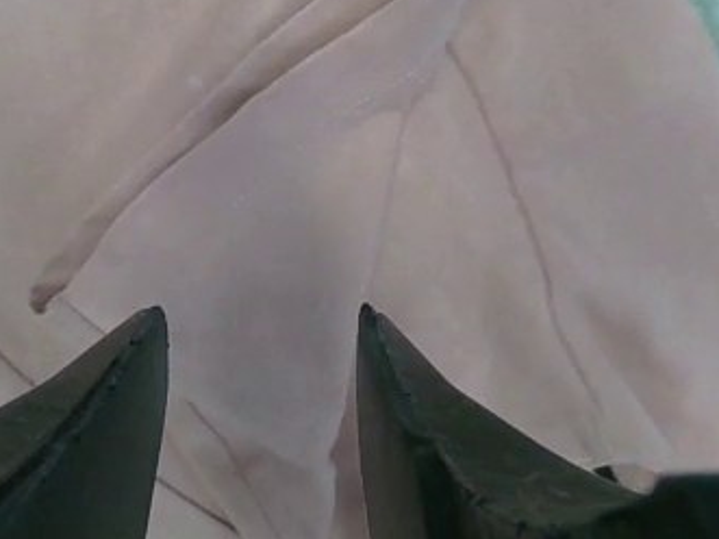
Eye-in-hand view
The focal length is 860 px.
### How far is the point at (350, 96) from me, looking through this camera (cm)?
19.1 cm

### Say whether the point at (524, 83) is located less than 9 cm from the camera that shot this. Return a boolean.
false

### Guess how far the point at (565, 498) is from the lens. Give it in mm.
73 mm

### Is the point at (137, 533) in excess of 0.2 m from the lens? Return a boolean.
false

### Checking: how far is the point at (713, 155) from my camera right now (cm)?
22.6 cm

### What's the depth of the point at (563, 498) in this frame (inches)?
2.9 in

